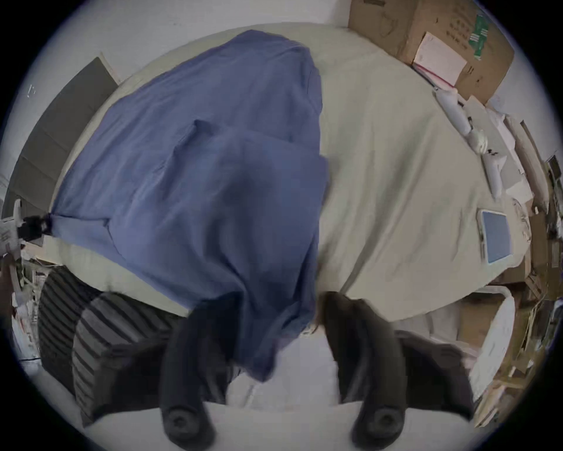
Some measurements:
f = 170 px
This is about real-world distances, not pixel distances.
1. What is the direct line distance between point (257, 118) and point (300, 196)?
I get 4 in.
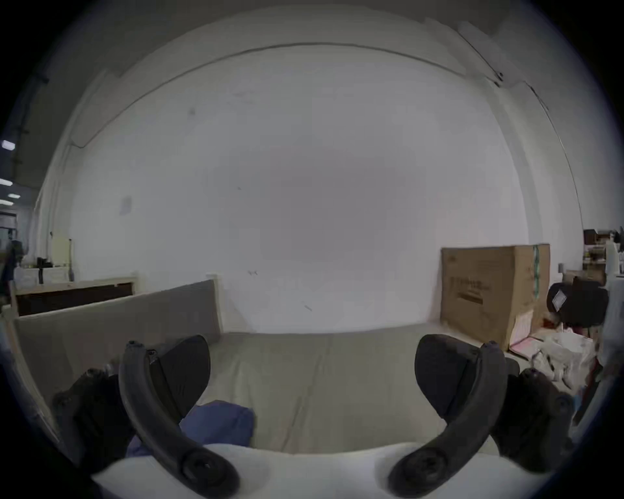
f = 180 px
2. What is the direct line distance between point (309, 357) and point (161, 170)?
I get 70 in.
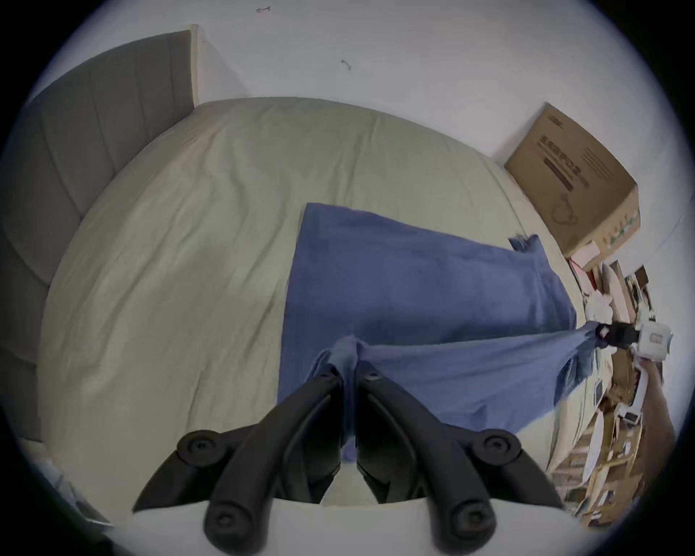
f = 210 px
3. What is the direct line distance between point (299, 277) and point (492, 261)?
I get 13 in.
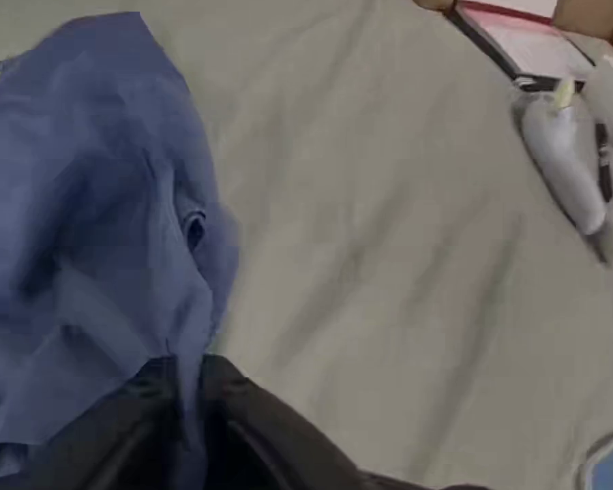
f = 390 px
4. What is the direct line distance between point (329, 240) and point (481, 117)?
I get 8 in.
